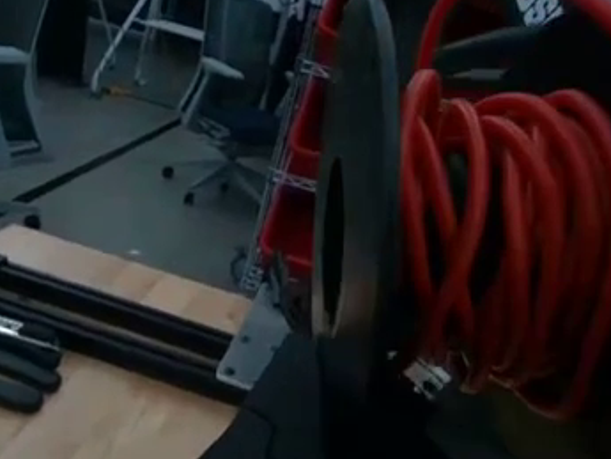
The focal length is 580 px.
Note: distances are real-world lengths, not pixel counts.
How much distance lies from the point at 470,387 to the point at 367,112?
4.5cm

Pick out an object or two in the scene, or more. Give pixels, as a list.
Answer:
- red-orange cord [510, 243]

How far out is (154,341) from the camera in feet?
1.67

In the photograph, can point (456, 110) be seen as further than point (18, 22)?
No

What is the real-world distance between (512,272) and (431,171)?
0.02 m

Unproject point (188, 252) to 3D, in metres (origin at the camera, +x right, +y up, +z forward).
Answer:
(-0.492, -0.099, 2.390)

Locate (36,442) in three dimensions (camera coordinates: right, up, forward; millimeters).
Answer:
(-187, -148, 379)

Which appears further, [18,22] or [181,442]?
[18,22]

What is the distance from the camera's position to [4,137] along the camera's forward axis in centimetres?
175.5

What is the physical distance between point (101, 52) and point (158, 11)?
56.5cm

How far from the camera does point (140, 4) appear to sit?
4564 millimetres

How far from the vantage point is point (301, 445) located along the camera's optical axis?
0.06 meters

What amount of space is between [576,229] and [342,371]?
0.04 meters

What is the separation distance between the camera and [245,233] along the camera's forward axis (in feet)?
8.90

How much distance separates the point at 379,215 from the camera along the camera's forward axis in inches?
2.93

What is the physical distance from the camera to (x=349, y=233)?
0.09m

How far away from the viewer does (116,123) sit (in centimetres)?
383.3

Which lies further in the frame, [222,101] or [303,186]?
[222,101]
